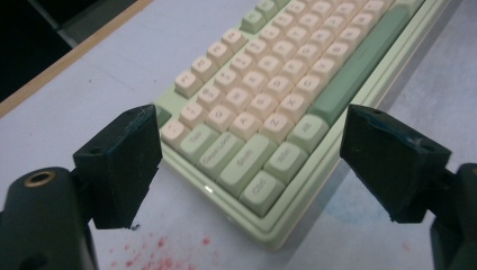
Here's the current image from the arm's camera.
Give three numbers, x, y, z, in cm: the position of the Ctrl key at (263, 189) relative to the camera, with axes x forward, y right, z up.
(13.4, 1.4, -3.0)
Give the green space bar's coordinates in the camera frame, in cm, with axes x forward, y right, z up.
(15.3, 5.7, 1.8)
